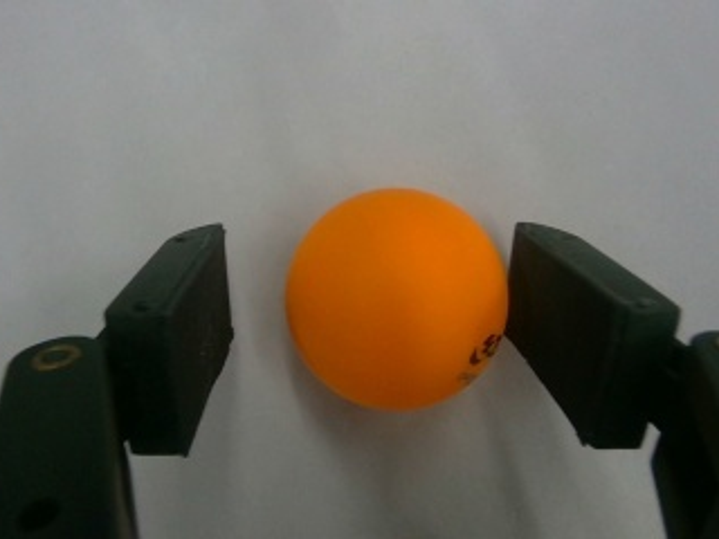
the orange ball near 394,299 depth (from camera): 3.0 inches
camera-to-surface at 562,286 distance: 3.1 inches
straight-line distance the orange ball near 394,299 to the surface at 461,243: 0.6 inches
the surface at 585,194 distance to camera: 4.5 inches
